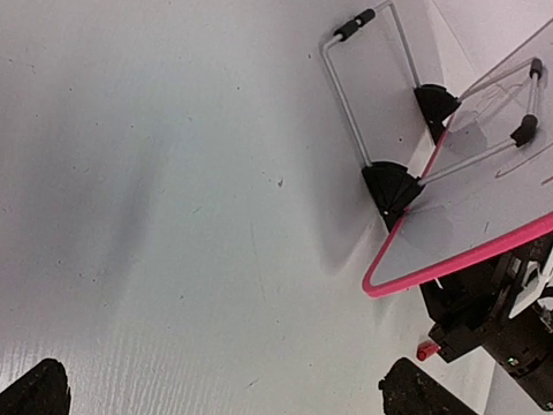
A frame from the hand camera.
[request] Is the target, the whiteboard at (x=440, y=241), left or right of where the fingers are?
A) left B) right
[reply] B) right
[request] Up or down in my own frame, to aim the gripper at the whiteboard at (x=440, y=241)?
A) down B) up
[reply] A) down
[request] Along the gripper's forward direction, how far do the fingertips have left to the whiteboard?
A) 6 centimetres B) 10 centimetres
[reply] B) 10 centimetres
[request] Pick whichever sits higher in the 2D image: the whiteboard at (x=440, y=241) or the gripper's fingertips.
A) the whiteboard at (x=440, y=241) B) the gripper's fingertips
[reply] A) the whiteboard at (x=440, y=241)
